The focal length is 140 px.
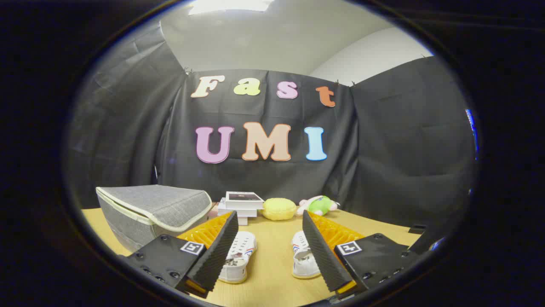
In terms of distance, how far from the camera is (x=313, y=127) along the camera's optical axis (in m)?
1.210

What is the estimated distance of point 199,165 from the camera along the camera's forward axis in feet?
3.233

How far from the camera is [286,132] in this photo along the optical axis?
1.165 m

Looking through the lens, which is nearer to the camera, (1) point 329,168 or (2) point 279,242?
(2) point 279,242

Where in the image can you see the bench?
(272,277)

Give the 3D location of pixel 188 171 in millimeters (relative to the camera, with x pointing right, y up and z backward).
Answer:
(-699, -116, -955)

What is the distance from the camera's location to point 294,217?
649 mm

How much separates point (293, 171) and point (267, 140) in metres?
0.361

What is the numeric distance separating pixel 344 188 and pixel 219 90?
1.561 m

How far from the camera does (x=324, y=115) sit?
1247mm

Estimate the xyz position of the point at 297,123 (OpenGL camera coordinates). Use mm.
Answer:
(194, 357, -1194)

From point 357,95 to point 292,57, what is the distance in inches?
54.07

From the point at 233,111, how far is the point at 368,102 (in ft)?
4.245

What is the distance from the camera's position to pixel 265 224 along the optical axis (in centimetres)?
55.8

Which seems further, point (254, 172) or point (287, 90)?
point (287, 90)

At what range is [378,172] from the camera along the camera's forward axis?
94.4 cm

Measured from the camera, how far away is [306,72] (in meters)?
2.112

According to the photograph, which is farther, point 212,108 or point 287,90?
point 287,90
